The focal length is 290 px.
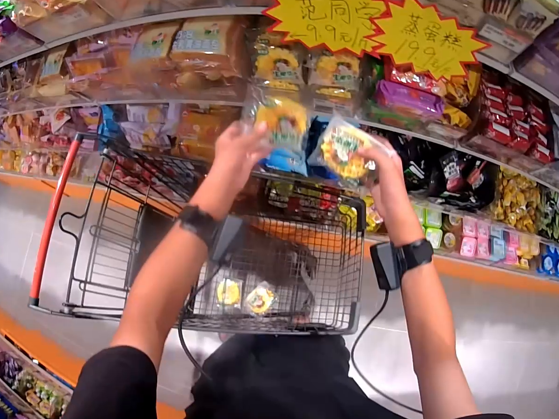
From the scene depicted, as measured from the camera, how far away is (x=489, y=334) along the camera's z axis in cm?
127.2

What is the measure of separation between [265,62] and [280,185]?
48.0cm

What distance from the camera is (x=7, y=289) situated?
1400mm

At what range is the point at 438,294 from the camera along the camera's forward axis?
347 mm

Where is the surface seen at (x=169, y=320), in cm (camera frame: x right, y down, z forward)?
(-14.1, 14.6, 33.5)

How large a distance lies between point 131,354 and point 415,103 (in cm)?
60.2

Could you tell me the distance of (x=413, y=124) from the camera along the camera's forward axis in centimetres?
55.8

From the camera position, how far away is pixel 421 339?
1.118 feet

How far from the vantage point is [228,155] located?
0.427 meters

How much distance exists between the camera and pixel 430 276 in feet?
1.172

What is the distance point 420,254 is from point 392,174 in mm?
118

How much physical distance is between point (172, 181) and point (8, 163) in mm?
1527

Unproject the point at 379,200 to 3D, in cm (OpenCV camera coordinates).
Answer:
(15.6, -1.5, 43.0)

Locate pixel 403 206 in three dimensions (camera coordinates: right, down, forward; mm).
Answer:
(175, -7, 380)

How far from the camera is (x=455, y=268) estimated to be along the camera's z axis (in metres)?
1.245

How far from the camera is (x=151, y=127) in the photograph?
819 millimetres
